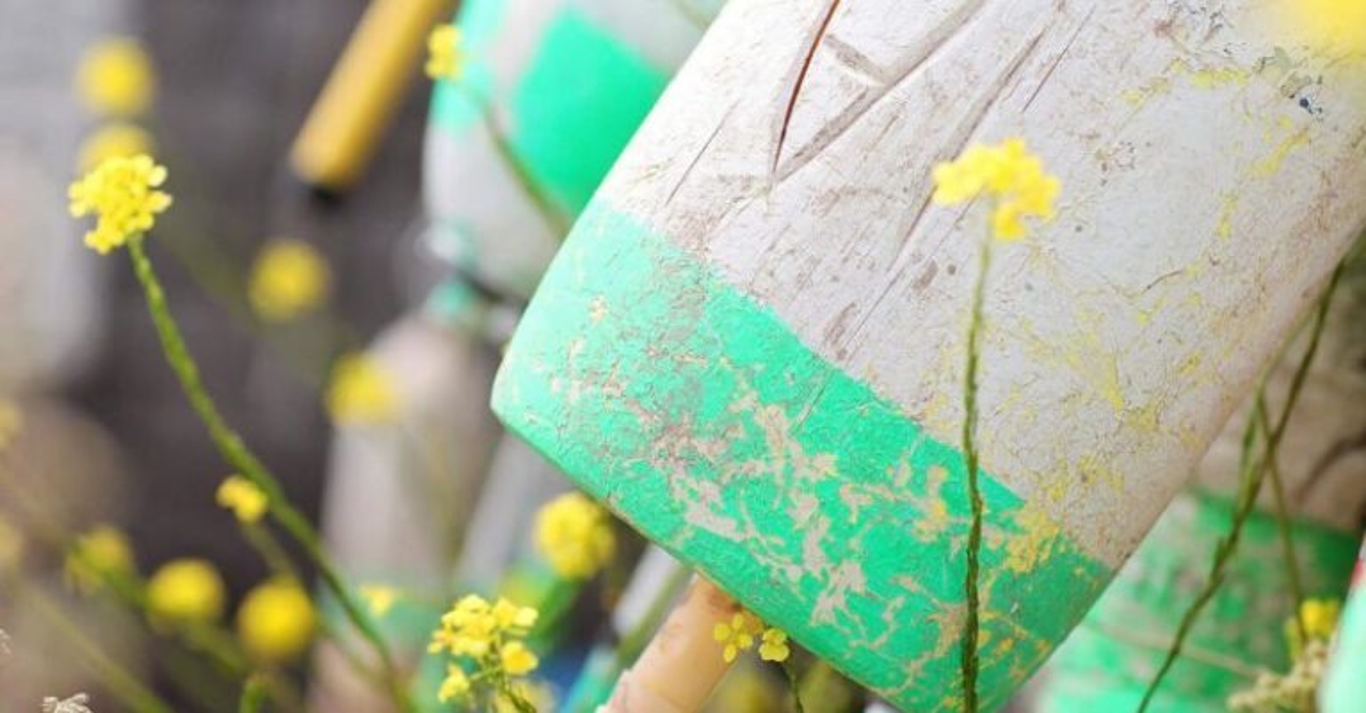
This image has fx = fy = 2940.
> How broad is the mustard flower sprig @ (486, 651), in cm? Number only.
2.8
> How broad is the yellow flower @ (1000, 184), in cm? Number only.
2.8
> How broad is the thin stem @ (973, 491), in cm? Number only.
0.3
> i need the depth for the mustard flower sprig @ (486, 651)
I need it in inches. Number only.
30.8
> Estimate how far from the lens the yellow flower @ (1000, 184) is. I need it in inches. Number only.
26.5
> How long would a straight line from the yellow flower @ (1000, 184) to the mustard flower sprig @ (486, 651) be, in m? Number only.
0.204
